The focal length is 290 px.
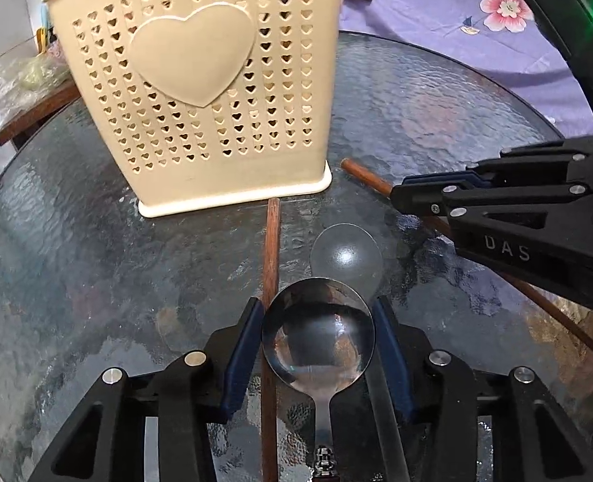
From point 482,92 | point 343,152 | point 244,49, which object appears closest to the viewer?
point 244,49

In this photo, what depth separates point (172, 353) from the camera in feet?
0.42

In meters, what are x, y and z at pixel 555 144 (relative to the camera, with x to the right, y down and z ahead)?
(0.136, -0.050, 0.103)

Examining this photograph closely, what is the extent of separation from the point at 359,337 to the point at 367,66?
1.165ft

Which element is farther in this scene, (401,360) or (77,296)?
(77,296)

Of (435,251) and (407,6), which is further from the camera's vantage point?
(407,6)

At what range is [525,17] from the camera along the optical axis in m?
0.37

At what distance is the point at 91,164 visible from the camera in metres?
0.23

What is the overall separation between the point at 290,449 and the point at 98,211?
0.680ft

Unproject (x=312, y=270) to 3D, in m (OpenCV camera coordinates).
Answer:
(0.008, 0.015, 0.155)

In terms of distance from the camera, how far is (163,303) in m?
0.15

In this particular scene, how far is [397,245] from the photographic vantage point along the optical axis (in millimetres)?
161

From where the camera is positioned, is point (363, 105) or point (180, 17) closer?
point (180, 17)

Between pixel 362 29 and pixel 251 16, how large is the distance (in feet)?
2.14

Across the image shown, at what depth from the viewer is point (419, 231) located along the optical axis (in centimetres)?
16.6

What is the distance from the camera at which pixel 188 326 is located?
138 millimetres

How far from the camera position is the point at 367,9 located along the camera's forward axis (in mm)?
526

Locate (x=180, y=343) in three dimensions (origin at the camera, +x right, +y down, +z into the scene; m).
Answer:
(-0.058, 0.051, 0.133)

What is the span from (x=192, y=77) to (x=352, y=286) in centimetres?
12.9

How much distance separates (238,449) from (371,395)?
0.209 ft

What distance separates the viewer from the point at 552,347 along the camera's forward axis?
0.11 metres

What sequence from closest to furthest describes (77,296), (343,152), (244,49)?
(244,49), (77,296), (343,152)

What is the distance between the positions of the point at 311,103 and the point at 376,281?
9.7cm
